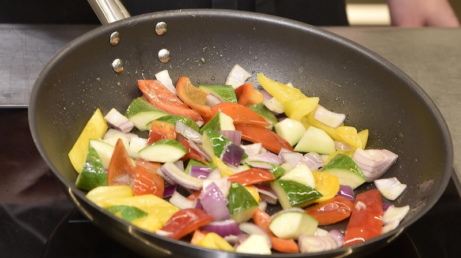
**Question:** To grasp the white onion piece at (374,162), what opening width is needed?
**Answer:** 2.1 cm

